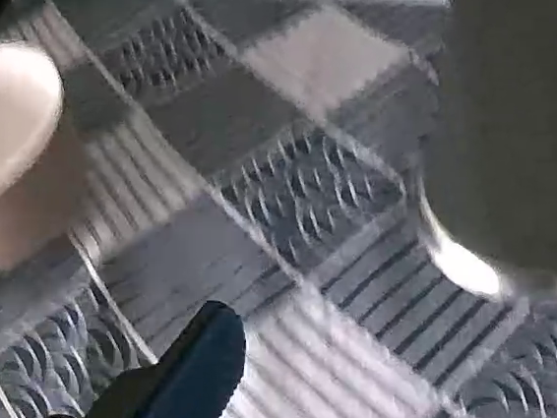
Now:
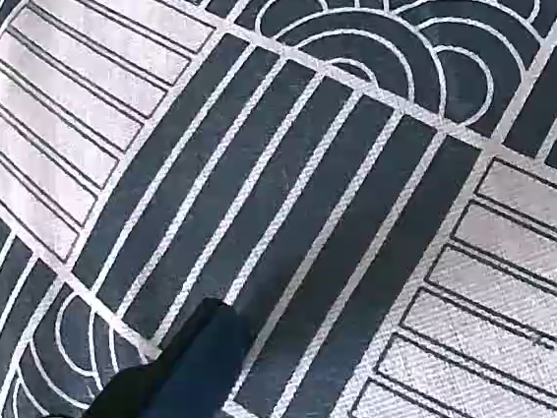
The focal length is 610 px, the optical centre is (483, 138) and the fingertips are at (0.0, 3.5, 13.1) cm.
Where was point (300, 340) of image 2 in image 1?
out of view
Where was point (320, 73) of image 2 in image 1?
out of view
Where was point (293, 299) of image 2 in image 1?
out of view
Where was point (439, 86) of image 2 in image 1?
out of view
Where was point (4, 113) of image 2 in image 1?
[257, 403]
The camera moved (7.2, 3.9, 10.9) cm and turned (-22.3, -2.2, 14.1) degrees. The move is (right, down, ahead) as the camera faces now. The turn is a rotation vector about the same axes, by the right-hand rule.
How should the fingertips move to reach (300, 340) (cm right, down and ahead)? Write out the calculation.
Match in image 1: out of view, so can't triangulate
Depth by eye ≈ 11.4 cm
Right of the camera ≈ -3.7 cm
Down from the camera ≈ 4.1 cm
From the fingertips = (right, down, depth) - fingertips = (-3.7, 4.1, 11.4) - (0.0, 3.5, 13.1) = (-3.7, 0.6, -1.7) cm
Would closing now pinch that exact spot? maybe
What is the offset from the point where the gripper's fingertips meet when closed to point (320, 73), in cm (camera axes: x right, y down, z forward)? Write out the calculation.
Match in image 1: out of view, so can't triangulate
Depth by eye ≈ 13.7 cm
Right of the camera = (x - centre x) × depth / focal length = (320 - 483) × 13.7 / 610 = -3.7 cm
Down from the camera = (y - centre y) × depth / focal length = (73 - 138) × 13.7 / 610 = -1.5 cm
From the fingertips = (right, down, depth) - fingertips = (-3.7, -1.5, 13.7) - (0.0, 3.5, 13.1) = (-3.7, -5.0, 0.6) cm
Would closing now pinch that exact spot? no
